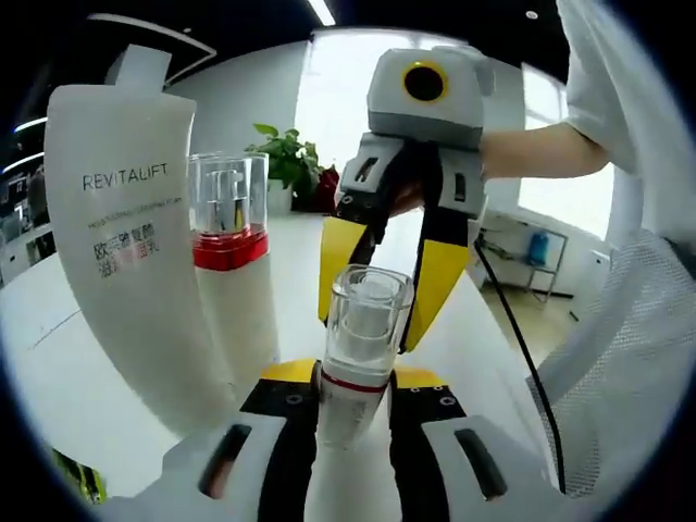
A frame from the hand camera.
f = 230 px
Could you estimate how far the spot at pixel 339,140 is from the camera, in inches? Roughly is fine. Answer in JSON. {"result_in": 83}
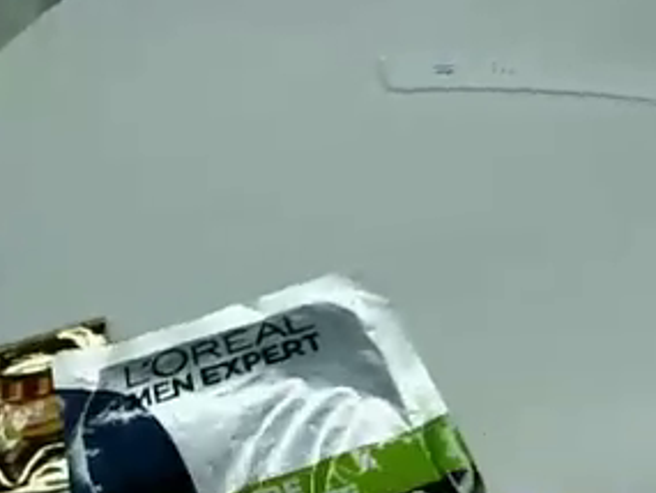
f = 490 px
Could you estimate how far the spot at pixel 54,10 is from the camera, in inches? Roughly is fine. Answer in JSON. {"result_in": 24}
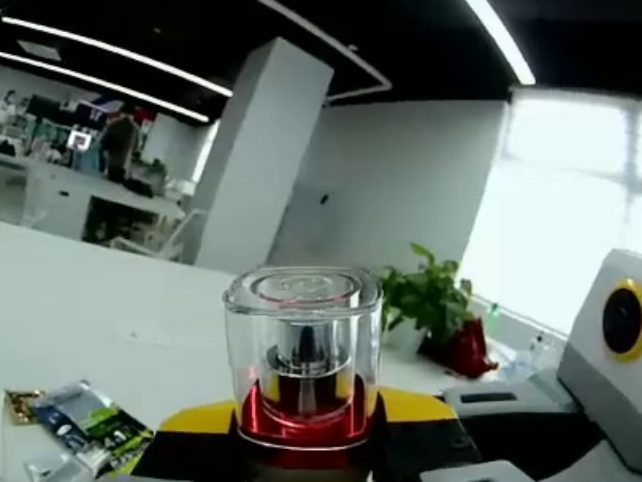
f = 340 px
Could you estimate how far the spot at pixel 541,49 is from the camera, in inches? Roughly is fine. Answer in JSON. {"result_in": 74}
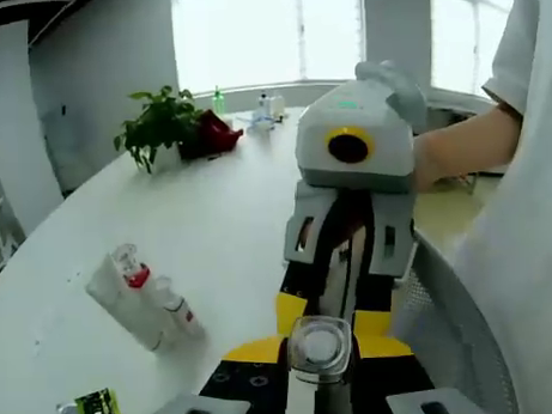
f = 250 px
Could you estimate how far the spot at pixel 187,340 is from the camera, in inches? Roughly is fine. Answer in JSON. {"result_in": 14}
